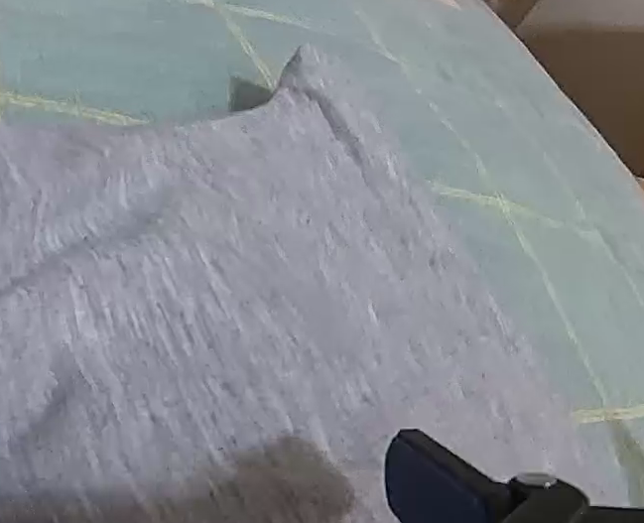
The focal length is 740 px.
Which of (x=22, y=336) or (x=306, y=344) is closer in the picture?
(x=22, y=336)

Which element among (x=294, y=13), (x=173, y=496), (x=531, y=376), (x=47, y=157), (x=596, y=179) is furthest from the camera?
(x=596, y=179)

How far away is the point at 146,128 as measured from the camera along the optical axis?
0.970 feet

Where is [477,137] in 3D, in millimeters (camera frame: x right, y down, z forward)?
(122, -93, 555)

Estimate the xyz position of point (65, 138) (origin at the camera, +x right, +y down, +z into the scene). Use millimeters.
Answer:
(-96, -47, 264)

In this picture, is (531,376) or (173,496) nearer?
(173,496)

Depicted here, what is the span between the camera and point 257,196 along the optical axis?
29.9 cm

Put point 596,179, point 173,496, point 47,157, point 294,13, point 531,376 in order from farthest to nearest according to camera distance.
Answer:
1. point 596,179
2. point 294,13
3. point 531,376
4. point 47,157
5. point 173,496

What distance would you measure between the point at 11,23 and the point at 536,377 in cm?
30.1

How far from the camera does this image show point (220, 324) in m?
0.242

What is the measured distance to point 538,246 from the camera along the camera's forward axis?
47.5 centimetres

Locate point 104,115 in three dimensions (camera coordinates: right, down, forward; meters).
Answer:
(-0.092, -0.063, 0.303)

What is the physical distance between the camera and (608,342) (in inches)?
17.74

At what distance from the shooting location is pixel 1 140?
9.57 inches

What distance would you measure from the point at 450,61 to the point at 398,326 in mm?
427

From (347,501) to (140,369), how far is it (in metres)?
0.077

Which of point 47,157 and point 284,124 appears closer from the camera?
point 47,157

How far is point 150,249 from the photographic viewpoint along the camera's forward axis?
245 millimetres

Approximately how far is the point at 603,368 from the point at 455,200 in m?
0.137

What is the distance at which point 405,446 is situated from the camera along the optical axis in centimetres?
15.1

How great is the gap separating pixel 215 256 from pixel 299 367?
50mm

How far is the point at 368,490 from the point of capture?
0.760 feet

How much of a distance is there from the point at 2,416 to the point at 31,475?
0.061 ft
